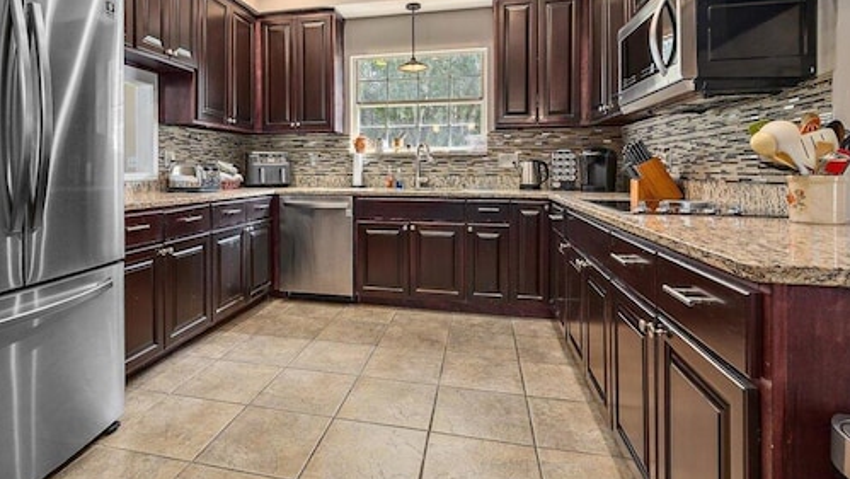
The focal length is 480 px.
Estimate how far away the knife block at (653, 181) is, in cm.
242.2
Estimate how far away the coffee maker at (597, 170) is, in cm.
356.4
